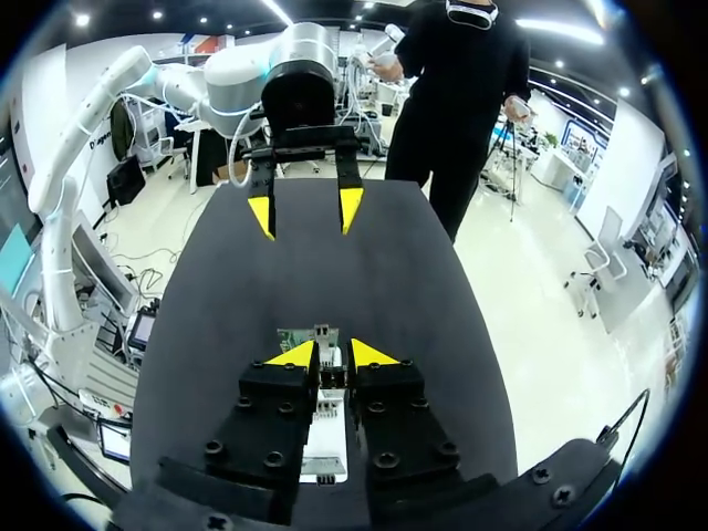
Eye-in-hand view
Work out how far the point at (472, 416) is from the camera's viewpoint.
Answer: roughly 27.1 centimetres
Can you see whether the point at (208, 237) or the point at (144, 222) is farther from the camera?
Answer: the point at (144, 222)
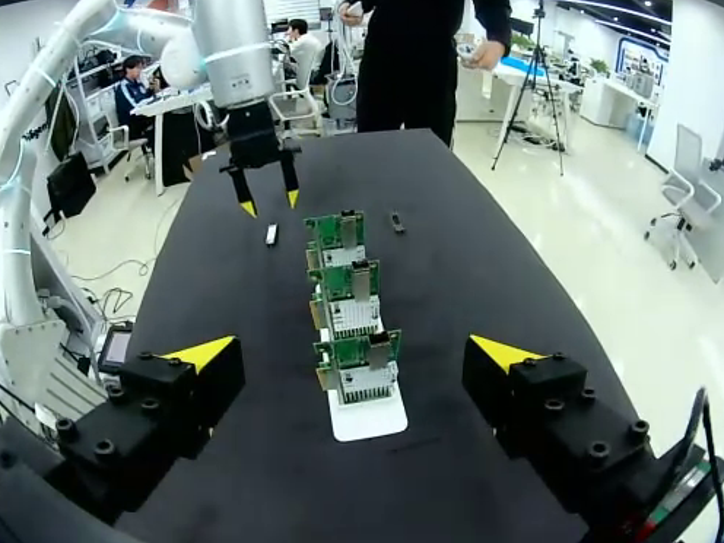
Work out how far the point at (450, 225) is from the camera's viewpoint.
Answer: roughly 52.6 centimetres
Can you see whether the point at (342, 413) or the point at (415, 159) is farther from the camera?
Answer: the point at (415, 159)
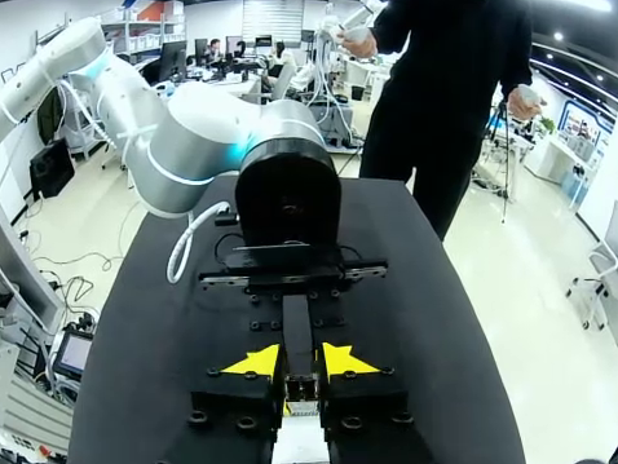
Work out how far the point at (199, 163) is from the camera's viewpoint.
Answer: roughly 28.5 centimetres
Can you see whether the point at (538, 297) or the point at (96, 171) is farther from the camera?
Answer: the point at (96, 171)
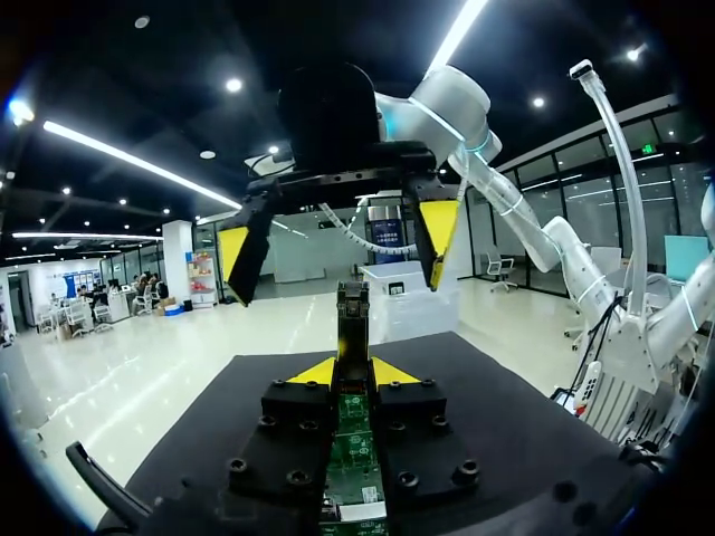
Work out how far the point at (346, 117) is from the camera's viewpoint.
Answer: roughly 14.1 centimetres
Can you see whether the point at (331, 232) or the point at (380, 423) is farther from the camera?
Answer: the point at (331, 232)
